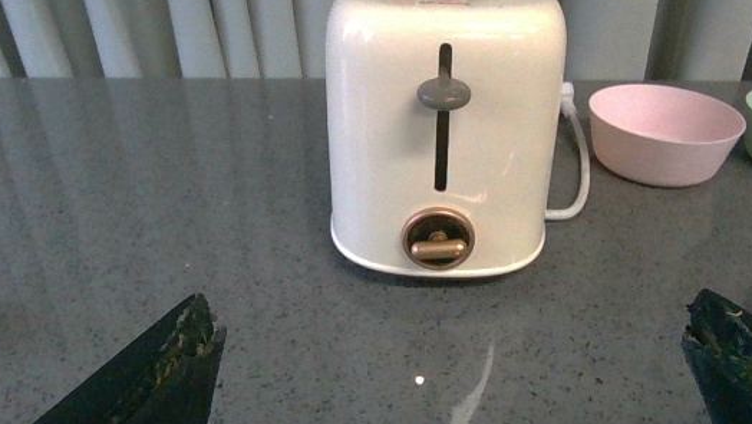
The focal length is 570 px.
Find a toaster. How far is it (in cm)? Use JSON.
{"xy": [445, 74], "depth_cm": 26.8}
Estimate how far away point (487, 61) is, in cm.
26.8
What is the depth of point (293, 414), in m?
0.265
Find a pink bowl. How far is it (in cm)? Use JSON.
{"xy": [666, 153], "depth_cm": 41.7}
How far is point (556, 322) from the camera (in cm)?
31.7
